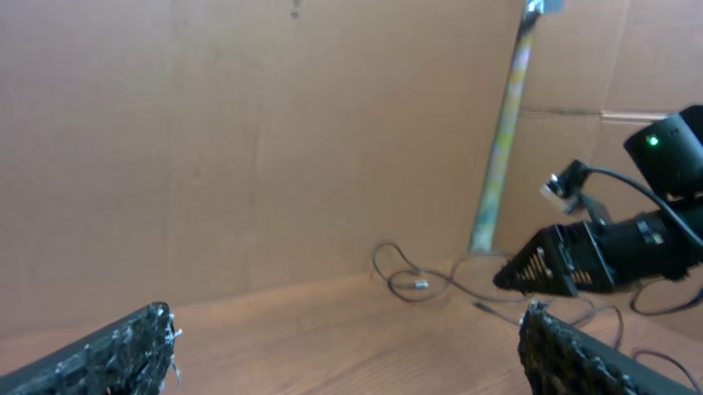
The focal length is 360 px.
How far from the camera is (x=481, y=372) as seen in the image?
54.0 cm

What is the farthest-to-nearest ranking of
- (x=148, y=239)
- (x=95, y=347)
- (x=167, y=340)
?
(x=148, y=239), (x=167, y=340), (x=95, y=347)

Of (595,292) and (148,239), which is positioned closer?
(595,292)

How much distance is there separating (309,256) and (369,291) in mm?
147

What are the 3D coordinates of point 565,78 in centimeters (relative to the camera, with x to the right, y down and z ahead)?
(54.0, -30.5, 90.0)

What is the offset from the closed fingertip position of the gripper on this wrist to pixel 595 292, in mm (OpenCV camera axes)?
(228, 55, 235)

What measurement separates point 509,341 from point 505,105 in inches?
26.02

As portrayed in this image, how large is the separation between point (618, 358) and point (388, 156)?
75.9 cm

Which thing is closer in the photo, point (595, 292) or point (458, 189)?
point (595, 292)

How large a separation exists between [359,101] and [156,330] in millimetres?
695

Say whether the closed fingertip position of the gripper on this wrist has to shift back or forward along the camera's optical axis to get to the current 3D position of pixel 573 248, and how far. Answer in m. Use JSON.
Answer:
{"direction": "forward", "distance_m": 0.239}

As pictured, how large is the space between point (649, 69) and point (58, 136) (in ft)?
3.567

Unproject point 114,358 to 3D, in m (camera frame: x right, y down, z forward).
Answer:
(-0.048, 0.032, 0.071)

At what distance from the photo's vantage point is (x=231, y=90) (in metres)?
0.593

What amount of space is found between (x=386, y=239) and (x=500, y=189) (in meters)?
0.434

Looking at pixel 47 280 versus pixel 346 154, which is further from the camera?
pixel 346 154

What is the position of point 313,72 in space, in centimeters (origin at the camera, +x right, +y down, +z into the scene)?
(-7.3, -23.4, 66.7)

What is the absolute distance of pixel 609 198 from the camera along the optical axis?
0.834m

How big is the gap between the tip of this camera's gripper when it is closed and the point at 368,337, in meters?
0.537

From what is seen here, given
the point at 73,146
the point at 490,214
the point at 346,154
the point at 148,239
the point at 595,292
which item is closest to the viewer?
the point at 595,292

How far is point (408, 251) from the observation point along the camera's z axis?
93.1 cm

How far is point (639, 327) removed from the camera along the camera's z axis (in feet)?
2.417

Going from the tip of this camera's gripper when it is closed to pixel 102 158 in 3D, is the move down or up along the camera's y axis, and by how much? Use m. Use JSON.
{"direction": "up", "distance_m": 0.092}

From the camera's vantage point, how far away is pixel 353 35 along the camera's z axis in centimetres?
69.3

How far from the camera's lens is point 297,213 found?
0.719 meters

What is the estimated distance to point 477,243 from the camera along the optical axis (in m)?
1.107

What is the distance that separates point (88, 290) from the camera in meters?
0.543
